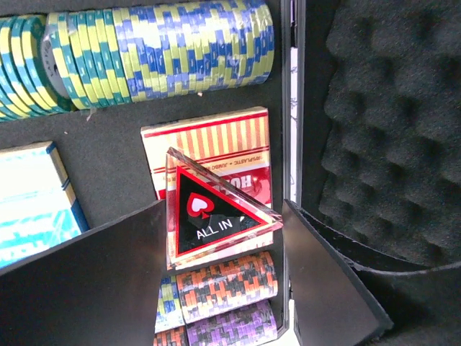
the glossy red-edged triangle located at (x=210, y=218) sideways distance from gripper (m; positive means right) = -0.008
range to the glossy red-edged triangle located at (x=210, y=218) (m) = 0.146
